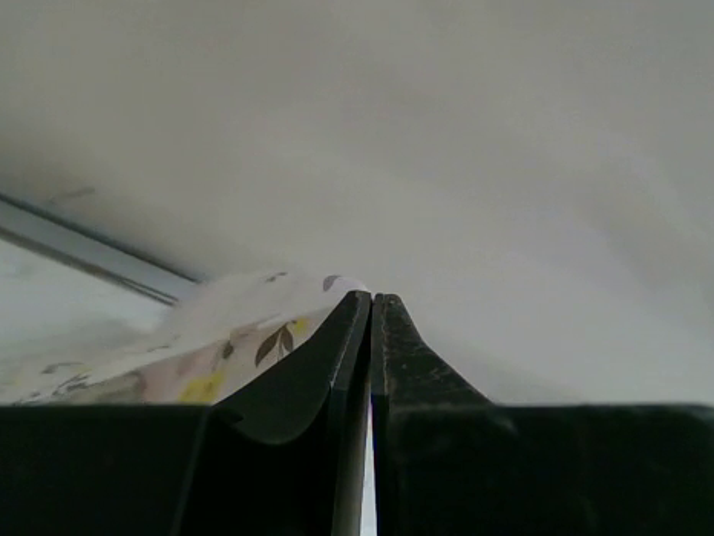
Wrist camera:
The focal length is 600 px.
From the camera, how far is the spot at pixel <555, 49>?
around 0.31 metres
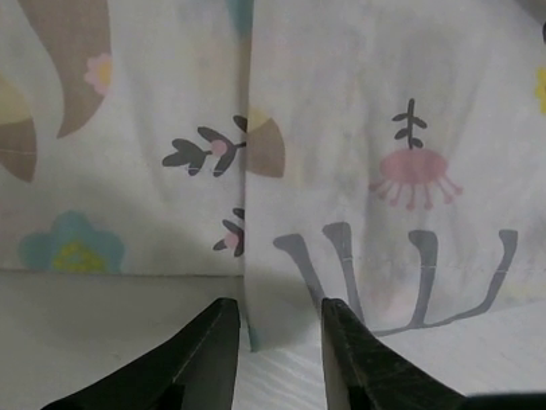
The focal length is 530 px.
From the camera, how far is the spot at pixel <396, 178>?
around 0.15 metres
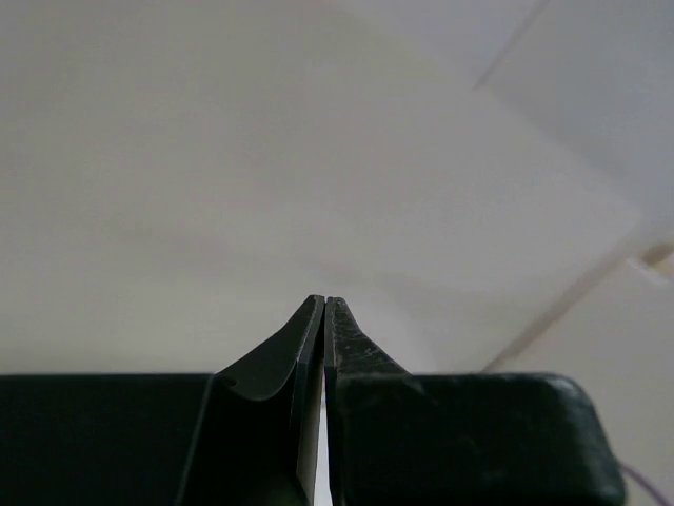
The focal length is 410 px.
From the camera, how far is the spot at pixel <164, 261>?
around 0.46 metres
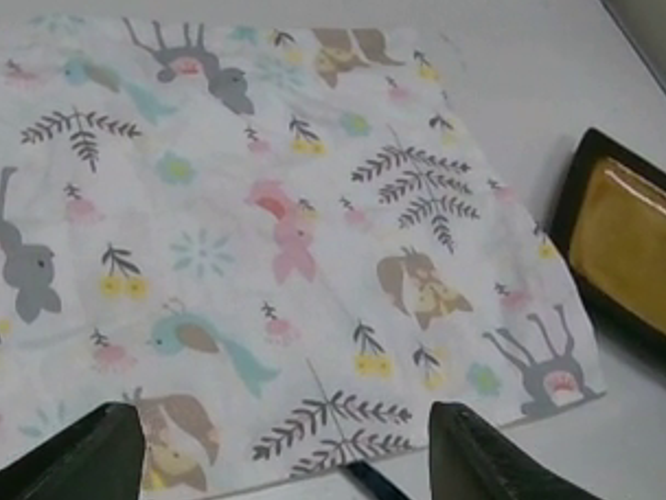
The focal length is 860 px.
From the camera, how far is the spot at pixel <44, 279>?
around 0.46 metres
